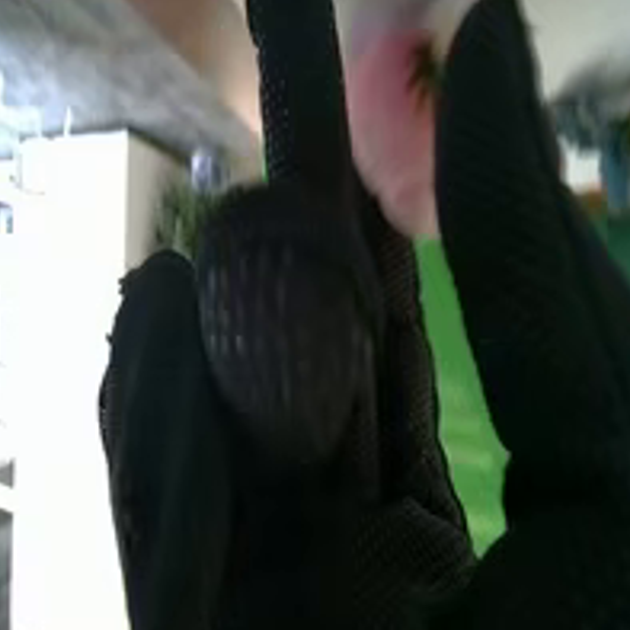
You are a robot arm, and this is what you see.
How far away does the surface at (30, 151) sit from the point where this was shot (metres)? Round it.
2.6

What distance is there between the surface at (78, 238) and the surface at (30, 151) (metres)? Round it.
0.6

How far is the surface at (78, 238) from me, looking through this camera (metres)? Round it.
2.6

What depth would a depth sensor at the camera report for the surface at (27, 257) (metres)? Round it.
2.6

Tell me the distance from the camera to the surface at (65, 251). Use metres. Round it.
2.6

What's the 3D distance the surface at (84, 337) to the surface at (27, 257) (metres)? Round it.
0.6

